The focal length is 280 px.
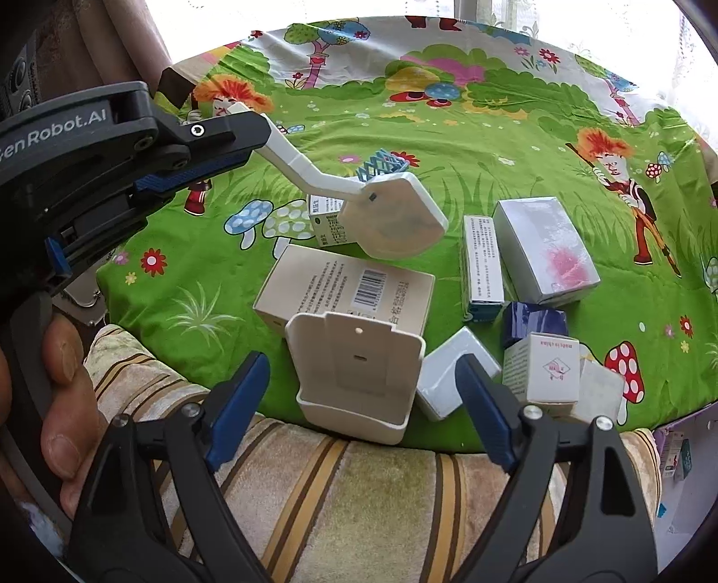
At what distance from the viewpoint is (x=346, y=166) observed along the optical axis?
28.9 cm

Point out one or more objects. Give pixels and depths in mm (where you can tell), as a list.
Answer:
- barcode [369, 289]: 152 mm
- striped beige fabric [359, 493]: 102 mm
- dark blue box [531, 320]: 159 mm
- plain white box [448, 372]
- open pocket [354, 376]: 143 mm
- pink logo [556, 367]: 125 mm

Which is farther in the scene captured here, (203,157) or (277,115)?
(277,115)

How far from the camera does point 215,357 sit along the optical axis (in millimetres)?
189

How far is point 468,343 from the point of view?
14.2 centimetres

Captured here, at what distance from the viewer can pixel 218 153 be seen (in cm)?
9.3

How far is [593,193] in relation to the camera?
0.24m

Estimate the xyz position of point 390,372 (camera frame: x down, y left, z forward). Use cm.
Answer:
(4.8, -1.4, 13.5)

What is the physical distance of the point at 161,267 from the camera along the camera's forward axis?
22.4cm

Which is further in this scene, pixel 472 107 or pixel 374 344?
pixel 472 107

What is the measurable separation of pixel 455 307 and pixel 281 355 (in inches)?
5.21

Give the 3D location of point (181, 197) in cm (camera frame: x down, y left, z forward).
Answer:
(-9.5, 21.2, 26.1)

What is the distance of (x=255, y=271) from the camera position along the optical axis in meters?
0.23

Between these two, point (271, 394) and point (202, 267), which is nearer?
point (271, 394)

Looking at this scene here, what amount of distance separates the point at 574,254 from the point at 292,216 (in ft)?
0.81

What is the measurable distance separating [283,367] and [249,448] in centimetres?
7.3

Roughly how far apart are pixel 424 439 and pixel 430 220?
0.14 m

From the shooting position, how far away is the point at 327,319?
129 millimetres
